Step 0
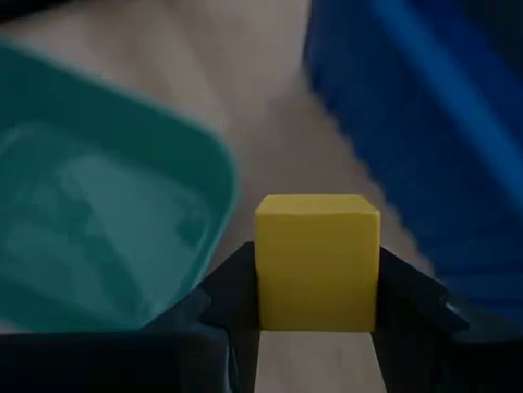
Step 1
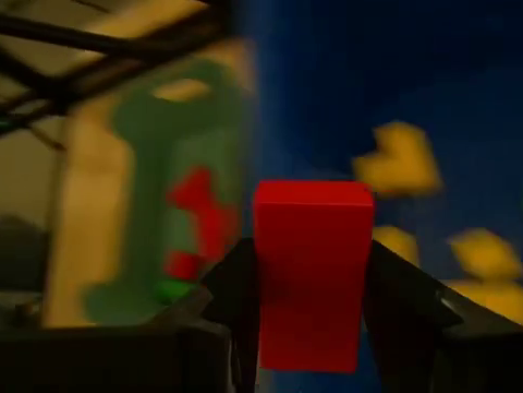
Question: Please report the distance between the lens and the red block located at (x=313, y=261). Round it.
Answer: 9 cm

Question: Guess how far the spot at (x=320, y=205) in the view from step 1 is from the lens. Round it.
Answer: 9 cm

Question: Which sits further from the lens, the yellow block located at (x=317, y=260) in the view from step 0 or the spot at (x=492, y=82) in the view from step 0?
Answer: the spot at (x=492, y=82) in the view from step 0

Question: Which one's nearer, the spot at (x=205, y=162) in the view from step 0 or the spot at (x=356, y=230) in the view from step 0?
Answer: the spot at (x=356, y=230) in the view from step 0

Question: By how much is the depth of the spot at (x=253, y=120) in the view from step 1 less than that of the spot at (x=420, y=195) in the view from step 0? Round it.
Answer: 9 cm

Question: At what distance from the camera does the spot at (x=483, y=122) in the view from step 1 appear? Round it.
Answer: 34 cm

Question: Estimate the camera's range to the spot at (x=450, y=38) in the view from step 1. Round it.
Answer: 31 cm

